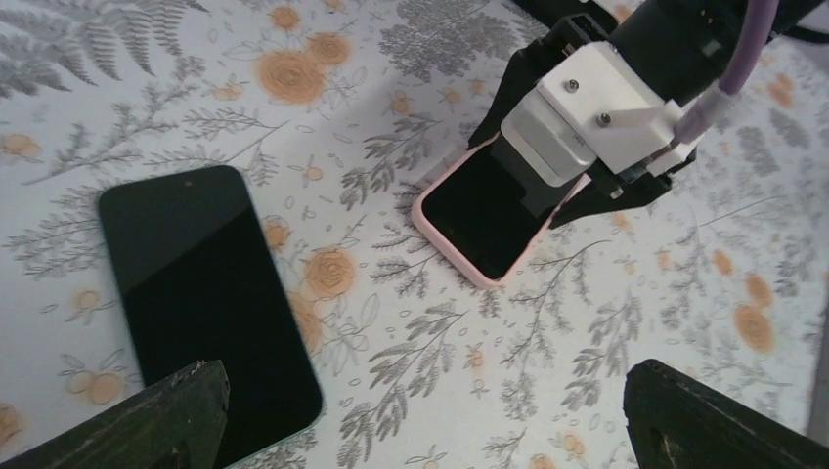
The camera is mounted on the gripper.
- claw tip to the pink case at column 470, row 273 distance: 0.17 meters
- the bare dark phone at column 199, row 287 left/right from fingers: Left by 0.11 meters
- fingertips to the bare dark phone at column 199, row 287 along approach axis: 0.10 meters
